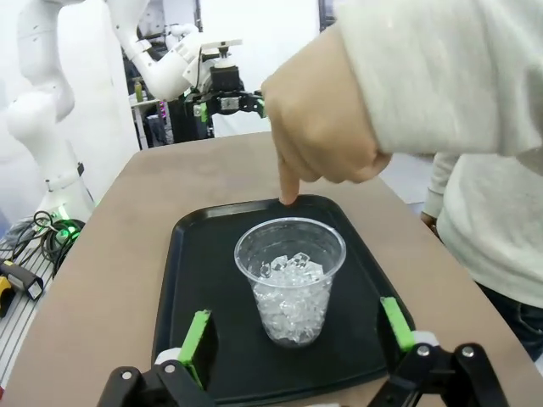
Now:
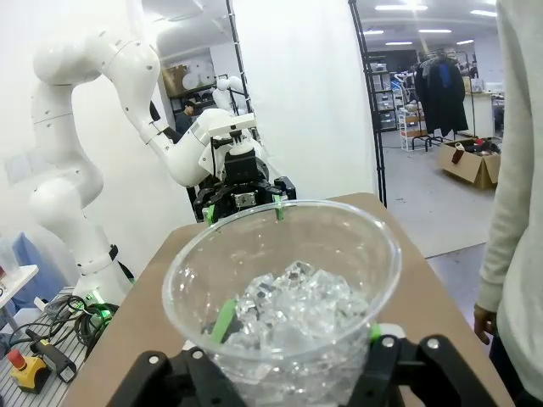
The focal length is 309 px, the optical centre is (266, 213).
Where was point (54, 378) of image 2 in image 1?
[20, 298]
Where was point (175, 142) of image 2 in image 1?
[156, 59]
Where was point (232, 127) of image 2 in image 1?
[222, 43]
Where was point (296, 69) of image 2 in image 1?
[254, 20]
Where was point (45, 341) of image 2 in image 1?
[9, 262]
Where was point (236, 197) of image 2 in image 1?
[222, 100]
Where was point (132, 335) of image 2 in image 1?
[112, 231]
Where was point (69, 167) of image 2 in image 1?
[47, 82]
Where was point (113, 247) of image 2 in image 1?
[80, 164]
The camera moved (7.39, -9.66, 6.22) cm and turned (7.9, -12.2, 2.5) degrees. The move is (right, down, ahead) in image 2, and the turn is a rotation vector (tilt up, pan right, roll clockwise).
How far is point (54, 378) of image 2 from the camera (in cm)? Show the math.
Same point in image 1: (20, 298)
Lens distortion: too large to triangulate
Depth by eye ≈ 52.0 cm
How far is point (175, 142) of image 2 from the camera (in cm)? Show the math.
Same point in image 1: (156, 59)
Lens distortion: too large to triangulate
Depth by eye ≈ 63.2 cm
